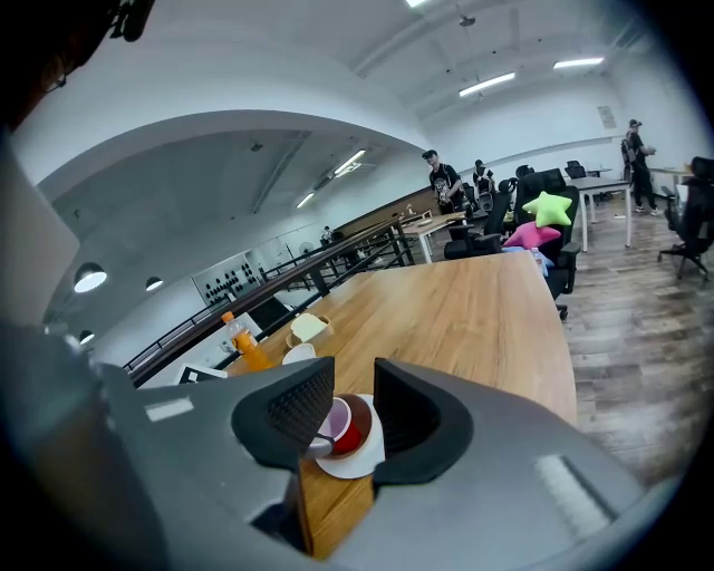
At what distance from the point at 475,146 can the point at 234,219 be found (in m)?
8.373

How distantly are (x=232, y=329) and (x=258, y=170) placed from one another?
4967 mm

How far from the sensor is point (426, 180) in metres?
4.755

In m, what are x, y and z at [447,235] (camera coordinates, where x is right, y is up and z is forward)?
(2.435, 1.198, 4.106)

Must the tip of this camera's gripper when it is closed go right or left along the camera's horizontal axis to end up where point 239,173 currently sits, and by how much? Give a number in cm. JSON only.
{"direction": "left", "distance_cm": 293.2}

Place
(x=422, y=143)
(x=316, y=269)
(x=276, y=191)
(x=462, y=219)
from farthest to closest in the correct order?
1. (x=276, y=191)
2. (x=422, y=143)
3. (x=462, y=219)
4. (x=316, y=269)

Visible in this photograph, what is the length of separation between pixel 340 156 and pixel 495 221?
5.075 m

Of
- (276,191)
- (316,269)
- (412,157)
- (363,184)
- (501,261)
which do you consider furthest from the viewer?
(363,184)

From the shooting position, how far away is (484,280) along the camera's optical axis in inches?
19.29

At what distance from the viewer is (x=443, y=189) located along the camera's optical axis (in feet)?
7.467

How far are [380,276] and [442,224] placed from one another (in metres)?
1.519

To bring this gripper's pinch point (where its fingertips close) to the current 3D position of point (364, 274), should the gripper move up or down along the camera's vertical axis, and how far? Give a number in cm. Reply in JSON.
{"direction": "up", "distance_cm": 9.3}

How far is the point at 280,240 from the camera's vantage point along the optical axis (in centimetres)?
614.8

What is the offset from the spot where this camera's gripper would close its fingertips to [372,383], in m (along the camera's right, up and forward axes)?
(0.041, -0.169, 0.226)

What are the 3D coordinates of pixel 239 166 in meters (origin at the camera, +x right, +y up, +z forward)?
(-2.758, 2.688, 3.048)

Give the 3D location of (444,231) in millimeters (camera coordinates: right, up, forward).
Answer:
(2683, 1507, 4704)

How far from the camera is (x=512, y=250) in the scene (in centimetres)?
90.2

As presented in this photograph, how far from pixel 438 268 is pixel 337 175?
5338mm

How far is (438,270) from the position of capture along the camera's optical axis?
0.720 m

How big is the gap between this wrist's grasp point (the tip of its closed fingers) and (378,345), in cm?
36.2

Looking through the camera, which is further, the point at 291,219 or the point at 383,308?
the point at 291,219

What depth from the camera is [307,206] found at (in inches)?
241.29

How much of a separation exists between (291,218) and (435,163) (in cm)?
551.1

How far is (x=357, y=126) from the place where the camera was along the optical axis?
5.066 ft

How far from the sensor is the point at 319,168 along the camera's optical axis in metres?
4.966

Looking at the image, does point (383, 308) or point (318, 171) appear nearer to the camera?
point (383, 308)

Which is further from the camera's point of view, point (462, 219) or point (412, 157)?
point (412, 157)
